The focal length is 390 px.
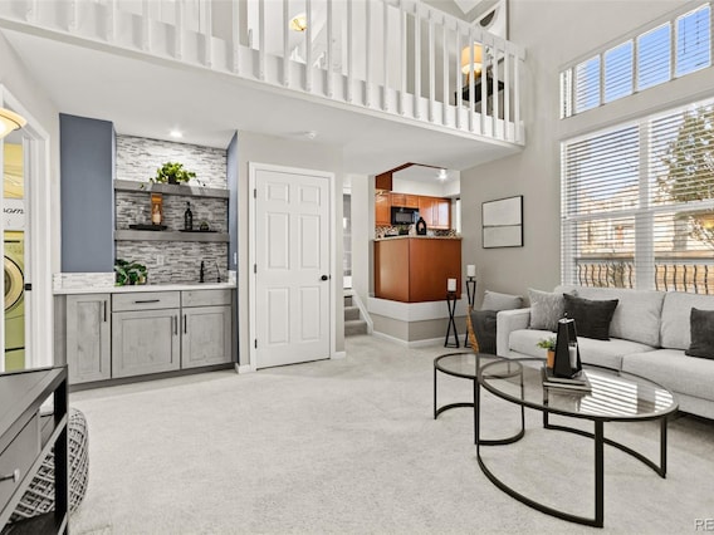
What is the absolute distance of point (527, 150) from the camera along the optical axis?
455cm

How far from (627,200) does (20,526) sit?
466cm

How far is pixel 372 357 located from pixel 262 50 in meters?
3.29

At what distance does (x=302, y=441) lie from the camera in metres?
2.45

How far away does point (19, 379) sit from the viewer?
1.35 meters

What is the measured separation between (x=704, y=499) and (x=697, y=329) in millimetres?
1340

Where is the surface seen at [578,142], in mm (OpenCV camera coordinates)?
(2360, -1327, 4026)

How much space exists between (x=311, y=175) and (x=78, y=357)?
283 cm

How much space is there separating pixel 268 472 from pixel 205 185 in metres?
3.53

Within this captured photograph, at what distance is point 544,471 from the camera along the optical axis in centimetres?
199

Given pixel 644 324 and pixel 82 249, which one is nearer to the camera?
pixel 644 324

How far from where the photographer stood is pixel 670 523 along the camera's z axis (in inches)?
62.1

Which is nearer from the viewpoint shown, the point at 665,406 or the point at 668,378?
the point at 665,406

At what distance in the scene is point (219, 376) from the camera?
3974 millimetres

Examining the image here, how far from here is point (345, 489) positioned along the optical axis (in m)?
1.92

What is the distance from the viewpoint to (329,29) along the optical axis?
3.30 meters

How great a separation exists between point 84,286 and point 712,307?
5.22 metres

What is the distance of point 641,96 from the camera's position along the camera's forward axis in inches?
135

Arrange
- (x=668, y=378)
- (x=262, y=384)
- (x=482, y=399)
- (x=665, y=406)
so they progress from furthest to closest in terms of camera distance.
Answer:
(x=262, y=384) > (x=482, y=399) > (x=668, y=378) > (x=665, y=406)

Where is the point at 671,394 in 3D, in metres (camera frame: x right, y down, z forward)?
(1.59, 0.64, 1.89)

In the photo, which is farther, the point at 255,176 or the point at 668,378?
the point at 255,176

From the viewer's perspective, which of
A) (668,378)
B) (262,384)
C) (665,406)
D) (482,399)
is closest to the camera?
(665,406)

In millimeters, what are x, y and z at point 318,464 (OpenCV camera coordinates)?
(-209, 1091, 2165)
